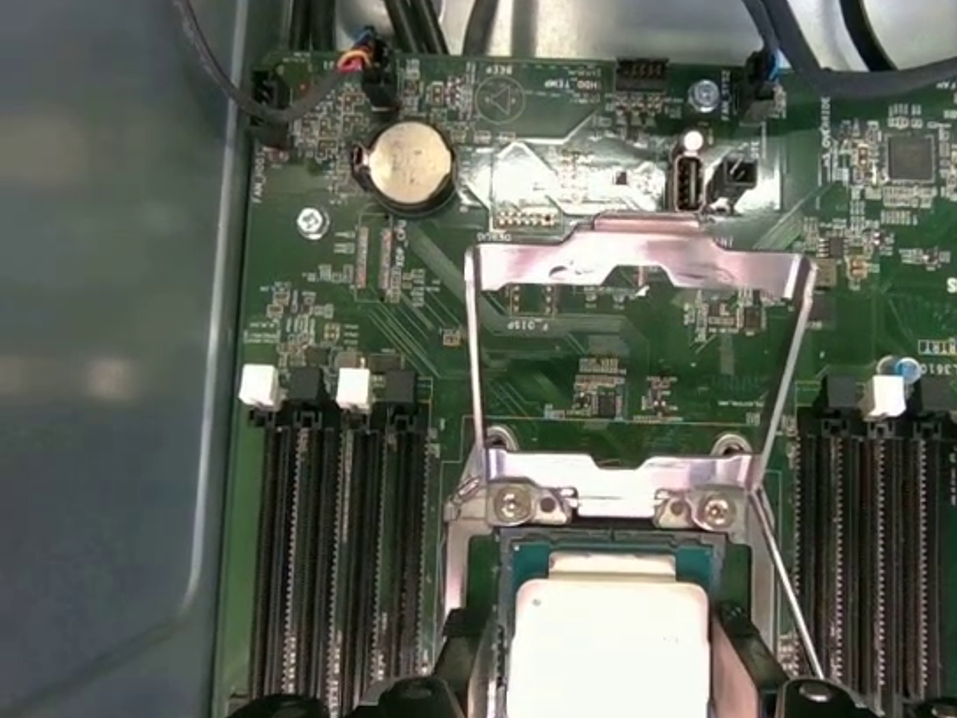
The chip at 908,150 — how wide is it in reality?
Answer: 1.2cm.
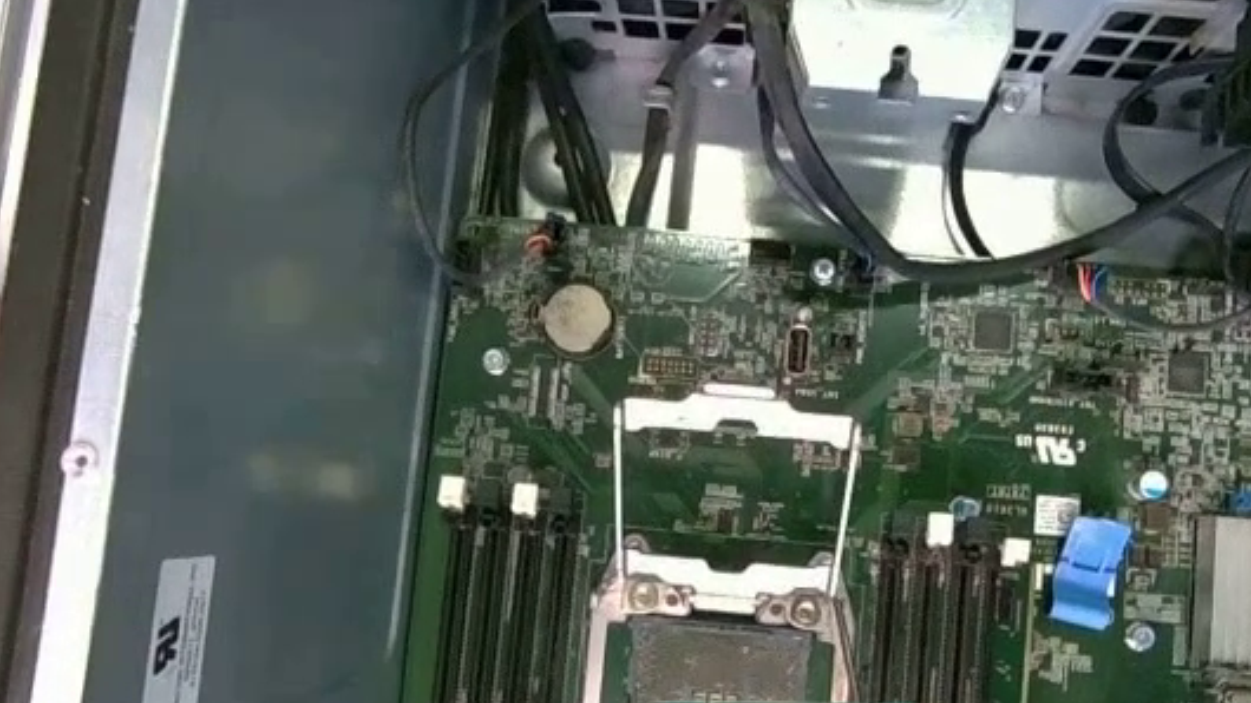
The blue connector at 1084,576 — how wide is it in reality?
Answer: 1.7cm.
